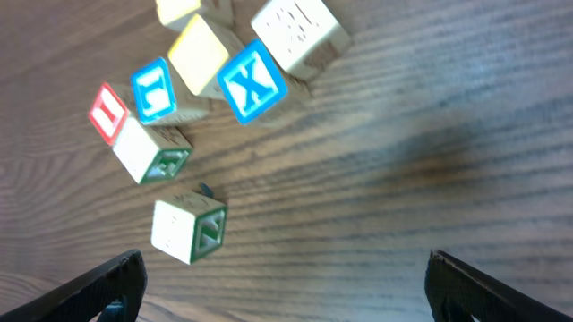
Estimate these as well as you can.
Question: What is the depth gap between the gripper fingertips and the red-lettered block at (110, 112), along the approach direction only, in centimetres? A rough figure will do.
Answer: Approx. 11 centimetres

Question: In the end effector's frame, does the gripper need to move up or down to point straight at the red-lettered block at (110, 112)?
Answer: Up

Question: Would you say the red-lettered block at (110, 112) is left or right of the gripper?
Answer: Left

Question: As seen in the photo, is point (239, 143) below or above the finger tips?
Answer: Above

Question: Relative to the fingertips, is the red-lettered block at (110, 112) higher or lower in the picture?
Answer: Higher

